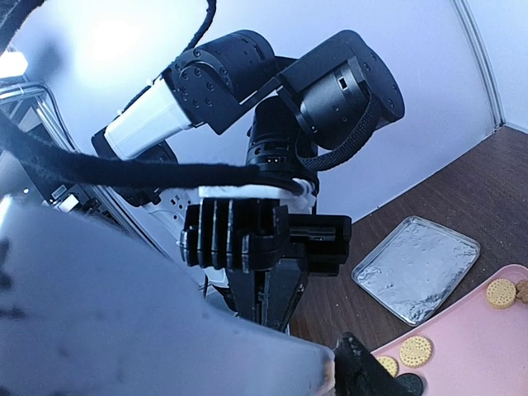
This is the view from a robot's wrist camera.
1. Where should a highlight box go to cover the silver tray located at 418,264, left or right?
right
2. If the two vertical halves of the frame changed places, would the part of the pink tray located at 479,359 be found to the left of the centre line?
yes
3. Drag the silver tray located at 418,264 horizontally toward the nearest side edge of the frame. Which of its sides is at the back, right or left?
left
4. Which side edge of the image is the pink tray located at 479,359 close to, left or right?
right
